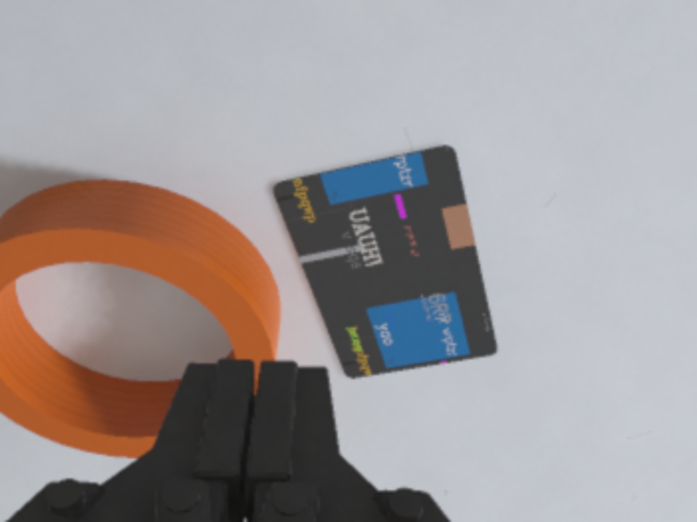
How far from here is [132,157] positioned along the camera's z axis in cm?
20.1

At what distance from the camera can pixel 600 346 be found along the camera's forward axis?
248 mm

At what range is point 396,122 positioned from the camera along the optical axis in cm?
19.3

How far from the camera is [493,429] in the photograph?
277 millimetres

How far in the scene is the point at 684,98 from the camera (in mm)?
188

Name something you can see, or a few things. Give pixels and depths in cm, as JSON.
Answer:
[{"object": "card", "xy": [392, 261], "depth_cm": 22.4}]

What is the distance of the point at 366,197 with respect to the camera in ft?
0.684

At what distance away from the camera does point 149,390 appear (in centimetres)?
25.9

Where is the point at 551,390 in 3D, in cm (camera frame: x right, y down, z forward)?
(7.2, 4.5, 26.2)

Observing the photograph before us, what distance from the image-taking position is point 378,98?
0.619ft
